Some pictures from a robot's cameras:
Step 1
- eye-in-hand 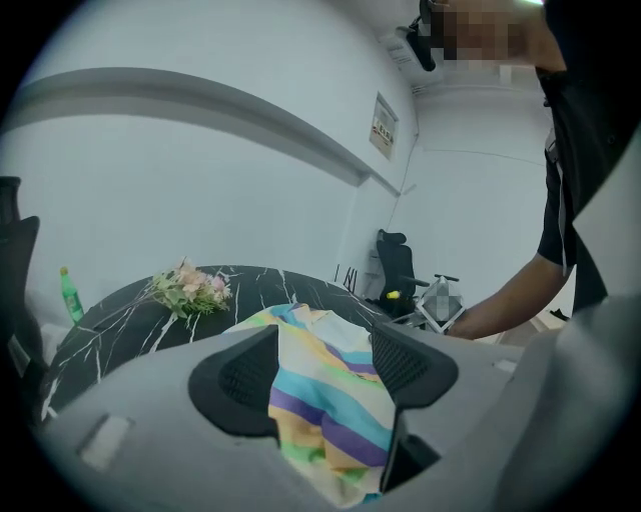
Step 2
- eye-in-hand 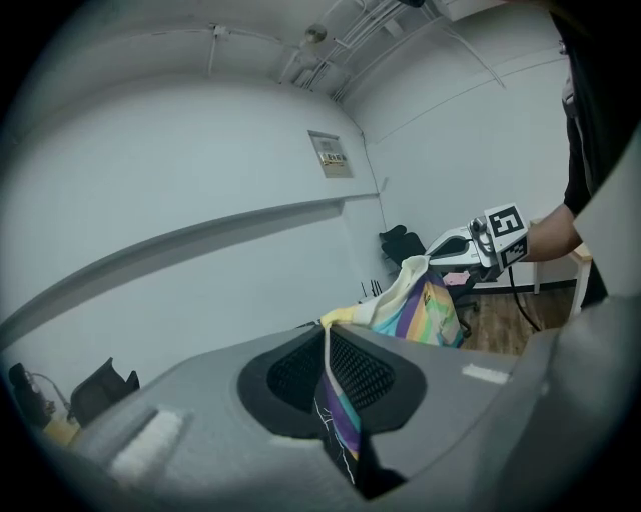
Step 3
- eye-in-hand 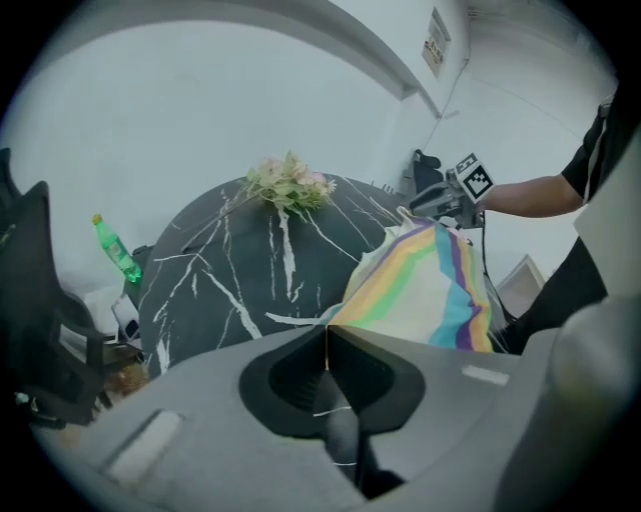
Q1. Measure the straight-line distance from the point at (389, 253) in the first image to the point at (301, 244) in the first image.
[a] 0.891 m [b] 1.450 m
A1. [a] 0.891 m

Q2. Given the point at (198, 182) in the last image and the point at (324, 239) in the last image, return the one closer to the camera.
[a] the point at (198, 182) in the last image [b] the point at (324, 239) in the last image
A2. [b] the point at (324, 239) in the last image

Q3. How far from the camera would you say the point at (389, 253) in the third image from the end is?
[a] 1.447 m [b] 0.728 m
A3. [a] 1.447 m

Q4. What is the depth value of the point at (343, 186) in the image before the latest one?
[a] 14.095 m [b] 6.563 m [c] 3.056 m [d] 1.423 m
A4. [d] 1.423 m

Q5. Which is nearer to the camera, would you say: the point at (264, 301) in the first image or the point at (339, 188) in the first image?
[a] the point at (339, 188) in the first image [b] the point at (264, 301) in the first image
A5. [b] the point at (264, 301) in the first image

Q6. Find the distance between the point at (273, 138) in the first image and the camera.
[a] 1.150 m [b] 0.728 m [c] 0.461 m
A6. [b] 0.728 m

